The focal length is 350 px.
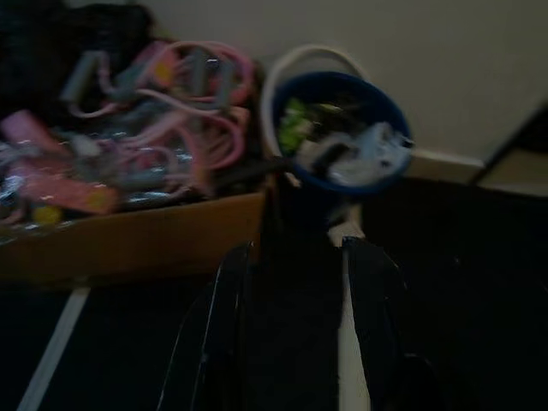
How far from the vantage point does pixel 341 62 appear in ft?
2.504

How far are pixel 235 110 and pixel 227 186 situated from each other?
15.3 cm

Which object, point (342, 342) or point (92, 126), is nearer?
point (92, 126)

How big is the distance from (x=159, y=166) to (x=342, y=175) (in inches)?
13.75

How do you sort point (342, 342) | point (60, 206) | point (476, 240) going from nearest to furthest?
point (60, 206), point (342, 342), point (476, 240)

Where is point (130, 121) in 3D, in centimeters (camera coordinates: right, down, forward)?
(-25.1, -14.2, 61.0)

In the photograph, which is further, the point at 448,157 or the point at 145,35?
the point at 448,157

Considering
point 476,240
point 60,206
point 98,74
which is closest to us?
point 60,206

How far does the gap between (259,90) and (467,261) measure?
67.8 centimetres

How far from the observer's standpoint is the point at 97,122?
609mm

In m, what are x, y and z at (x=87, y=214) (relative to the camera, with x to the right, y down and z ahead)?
(-0.277, 0.019, 0.517)

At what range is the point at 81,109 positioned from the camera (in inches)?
23.45

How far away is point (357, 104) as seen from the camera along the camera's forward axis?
29.86 inches

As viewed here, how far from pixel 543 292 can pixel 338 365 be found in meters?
0.560

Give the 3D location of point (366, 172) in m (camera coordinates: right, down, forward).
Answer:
(0.190, -0.060, 0.705)

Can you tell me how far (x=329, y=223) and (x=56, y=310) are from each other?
2.163 ft

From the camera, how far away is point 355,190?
67.7cm

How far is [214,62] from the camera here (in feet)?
2.185

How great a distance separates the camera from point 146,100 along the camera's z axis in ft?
1.979

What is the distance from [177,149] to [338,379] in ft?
1.845

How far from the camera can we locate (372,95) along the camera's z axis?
760mm

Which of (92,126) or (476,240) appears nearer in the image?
(92,126)

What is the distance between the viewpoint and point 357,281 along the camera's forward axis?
9.2cm
